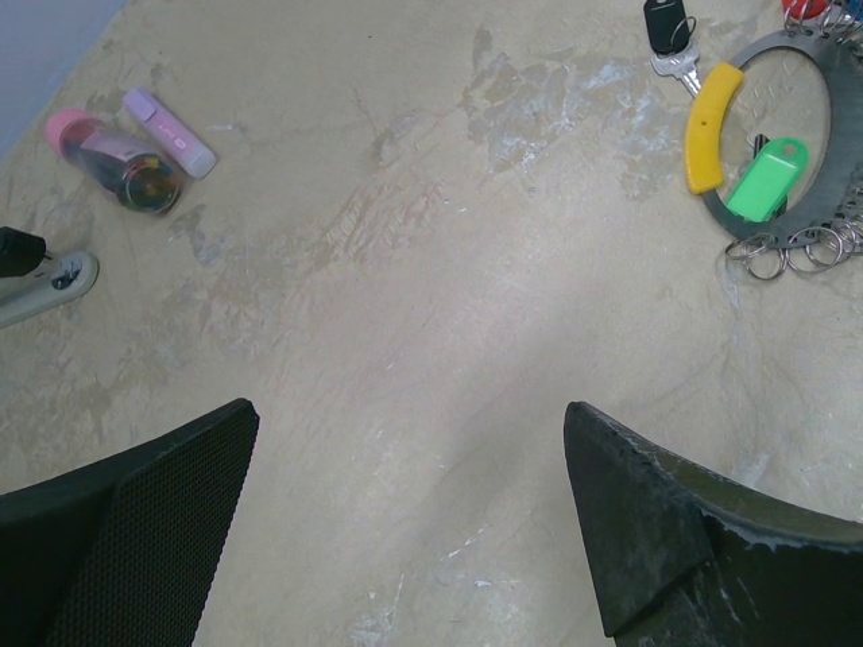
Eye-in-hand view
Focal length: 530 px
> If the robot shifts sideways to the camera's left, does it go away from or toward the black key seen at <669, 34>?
away from
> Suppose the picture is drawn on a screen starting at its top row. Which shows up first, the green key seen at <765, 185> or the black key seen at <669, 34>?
the black key
